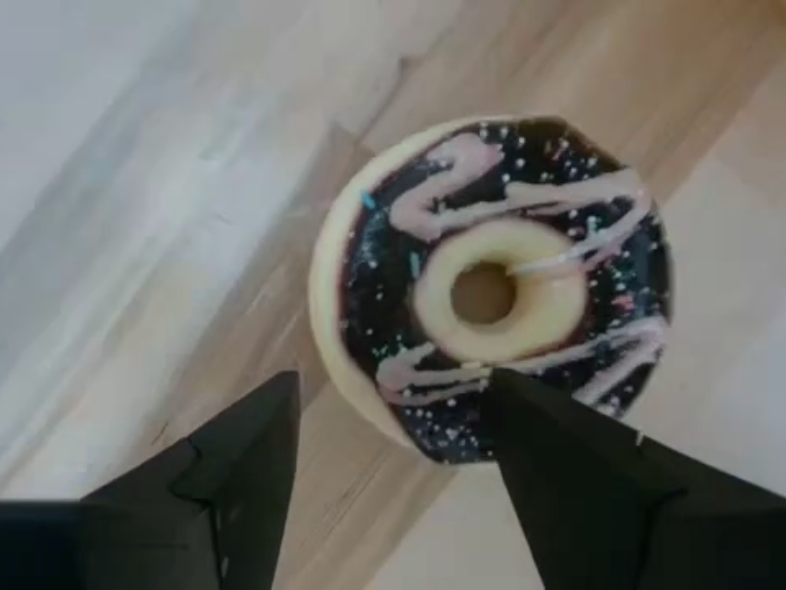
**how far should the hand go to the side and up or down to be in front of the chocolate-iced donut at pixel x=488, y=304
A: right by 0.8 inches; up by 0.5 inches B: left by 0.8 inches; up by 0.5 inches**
A

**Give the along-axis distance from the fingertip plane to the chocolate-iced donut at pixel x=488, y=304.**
0.6 inches

